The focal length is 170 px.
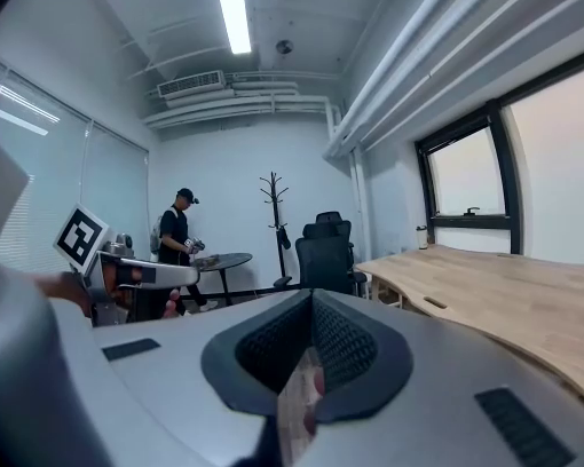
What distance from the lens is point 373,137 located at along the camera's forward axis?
1669 millimetres

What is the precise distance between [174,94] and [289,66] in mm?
1593

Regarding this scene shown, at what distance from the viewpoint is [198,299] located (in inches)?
91.34

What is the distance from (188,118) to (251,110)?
93.2cm

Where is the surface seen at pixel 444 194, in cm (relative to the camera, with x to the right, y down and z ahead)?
(139.7, -32.7, 121.2)

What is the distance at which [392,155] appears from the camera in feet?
4.86

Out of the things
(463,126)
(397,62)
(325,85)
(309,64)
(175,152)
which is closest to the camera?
(397,62)

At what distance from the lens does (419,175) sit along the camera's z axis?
1402mm

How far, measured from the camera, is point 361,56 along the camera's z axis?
1.30 m

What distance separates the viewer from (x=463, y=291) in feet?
1.62

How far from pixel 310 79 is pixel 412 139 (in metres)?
1.74

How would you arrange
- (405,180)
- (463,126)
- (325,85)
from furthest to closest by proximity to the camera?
(325,85)
(405,180)
(463,126)

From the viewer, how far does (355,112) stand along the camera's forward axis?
1205 millimetres

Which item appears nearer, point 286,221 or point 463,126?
point 463,126

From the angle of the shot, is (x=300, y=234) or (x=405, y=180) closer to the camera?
(x=405, y=180)

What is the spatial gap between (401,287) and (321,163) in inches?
82.54

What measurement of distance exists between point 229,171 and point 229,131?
641 mm

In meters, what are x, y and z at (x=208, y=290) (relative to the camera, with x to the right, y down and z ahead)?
(-1.346, 0.932, 2.709)

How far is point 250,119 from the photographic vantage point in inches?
90.55

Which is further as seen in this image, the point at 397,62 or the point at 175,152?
the point at 175,152

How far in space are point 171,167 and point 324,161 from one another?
2.39 metres

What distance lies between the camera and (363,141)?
6.062 feet

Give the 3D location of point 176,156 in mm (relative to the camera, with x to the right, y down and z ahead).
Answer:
(-1846, -1151, 2346)
